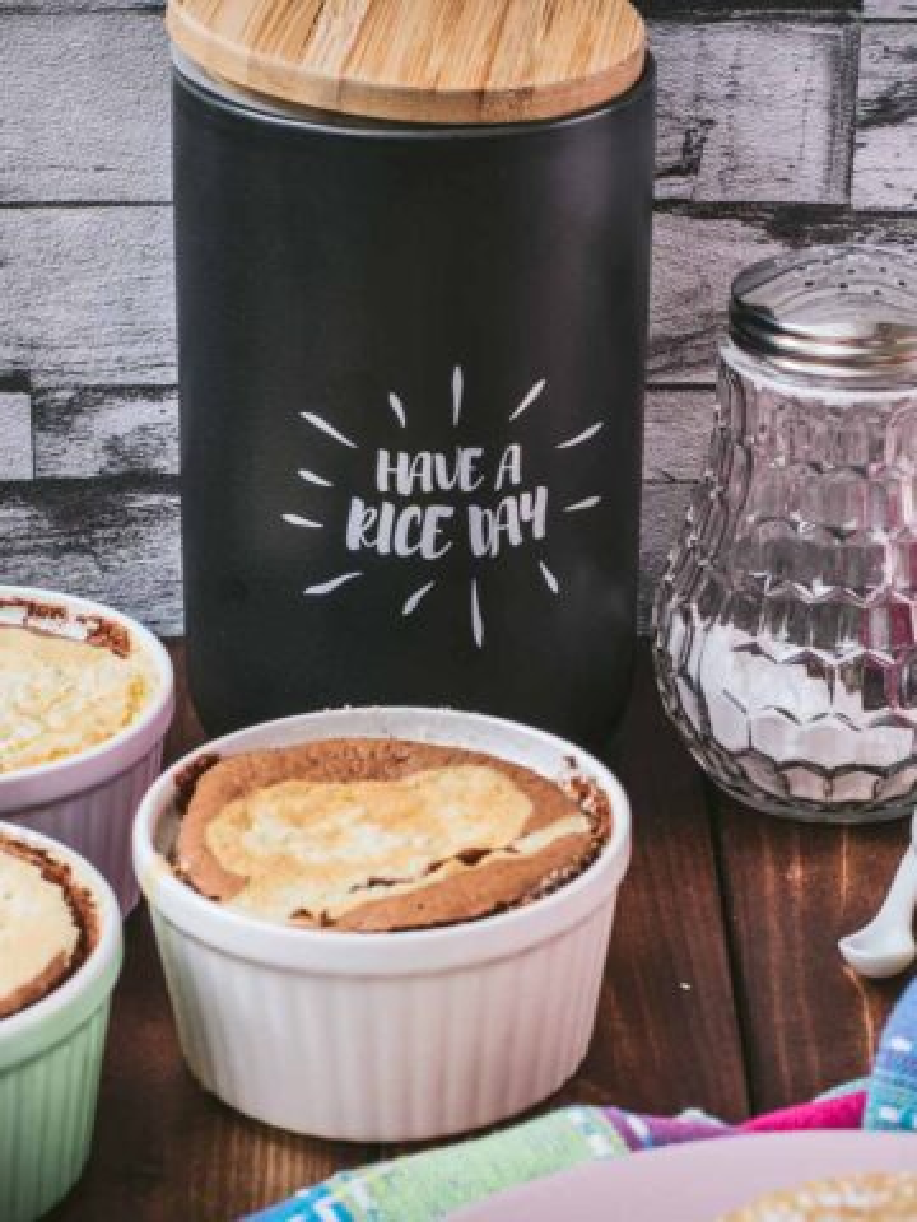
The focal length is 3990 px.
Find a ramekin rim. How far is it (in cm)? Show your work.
Pixel: (342, 935)
Opposite edges: (138, 864), (627, 833)
Apparent span = √((627 - 138)² + (864 - 833)²) = 490 px
True span ≈ 9.0 cm
Depth = focal length × true span / apparent span = 3990 × 9.0 / 490 = 73.3 cm
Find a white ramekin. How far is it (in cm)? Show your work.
Pixel: (385, 989)
Opposite edges: (171, 999), (604, 943)
Apparent span = √((604 - 171)² + (999 - 943)²) = 437 px
True span ≈ 7.9 cm
Depth = focal length × true span / apparent span = 3990 × 7.9 / 437 = 72.1 cm
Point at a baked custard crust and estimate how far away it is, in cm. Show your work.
Pixel: (380, 836)
Opposite edges: (182, 836), (604, 836)
Apparent span = 604 - 182 = 422 px
True span ≈ 7.9 cm
Depth = focal length × true span / apparent span = 3990 × 7.9 / 422 = 74.7 cm
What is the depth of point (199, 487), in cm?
82.3
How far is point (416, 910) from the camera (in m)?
0.718
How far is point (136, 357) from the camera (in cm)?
89.3
